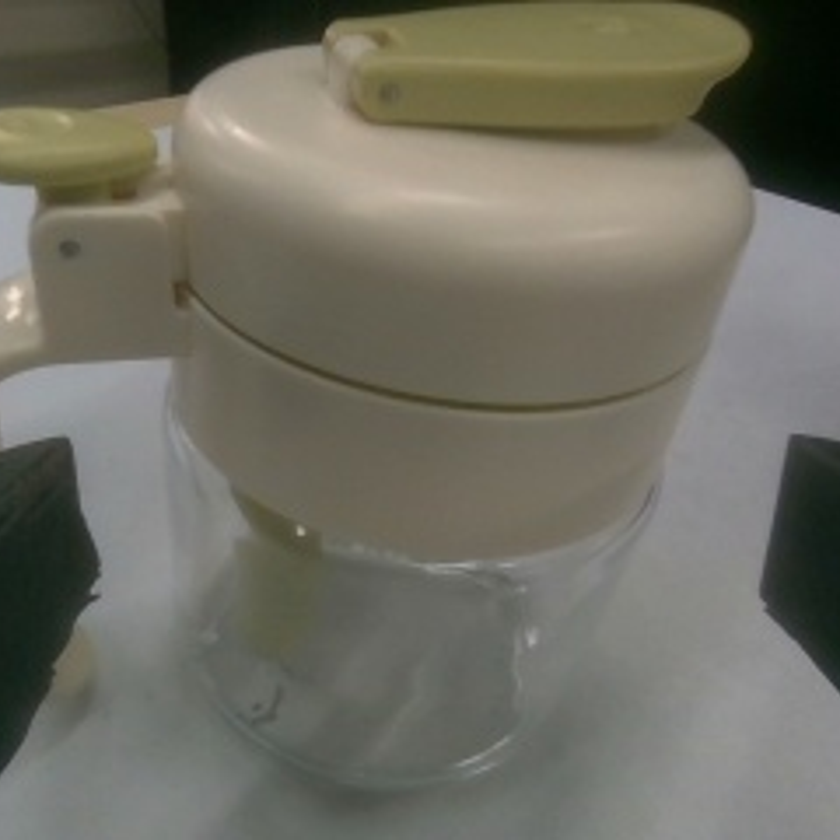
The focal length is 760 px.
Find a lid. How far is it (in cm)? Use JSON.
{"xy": [477, 264], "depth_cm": 8.0}
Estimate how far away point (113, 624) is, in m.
0.171
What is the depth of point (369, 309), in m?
0.084
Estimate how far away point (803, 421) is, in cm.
26.6
